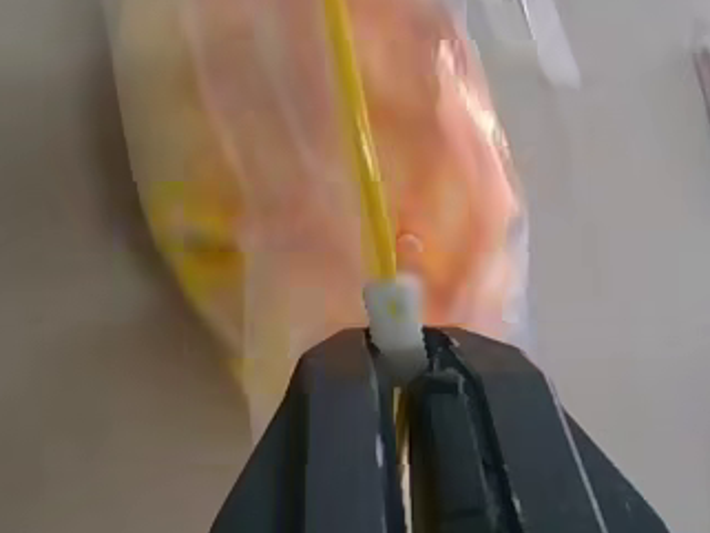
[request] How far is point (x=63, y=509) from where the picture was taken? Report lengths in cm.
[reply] Approx. 12 cm.
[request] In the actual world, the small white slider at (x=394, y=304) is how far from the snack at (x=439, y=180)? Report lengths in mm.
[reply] Approx. 51 mm.
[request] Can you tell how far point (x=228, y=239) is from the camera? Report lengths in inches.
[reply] Approx. 5 in.
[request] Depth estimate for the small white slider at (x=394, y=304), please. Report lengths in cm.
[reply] Approx. 9 cm.
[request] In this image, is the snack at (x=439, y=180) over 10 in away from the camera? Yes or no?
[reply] No.
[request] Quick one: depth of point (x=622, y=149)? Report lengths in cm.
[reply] Approx. 34 cm.
